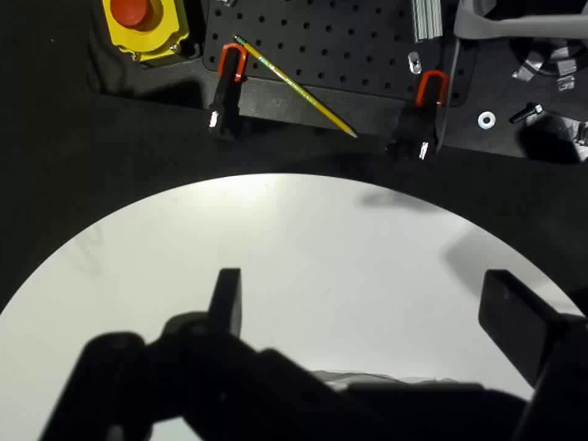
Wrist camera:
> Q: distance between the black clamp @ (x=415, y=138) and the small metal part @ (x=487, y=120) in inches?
Somewhere around 3.5 in.
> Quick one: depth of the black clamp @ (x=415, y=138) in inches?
I'd say 20.0 in.
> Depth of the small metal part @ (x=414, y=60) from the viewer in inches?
19.8 in from the camera.
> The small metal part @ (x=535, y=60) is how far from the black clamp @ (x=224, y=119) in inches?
Estimated: 13.7 in.
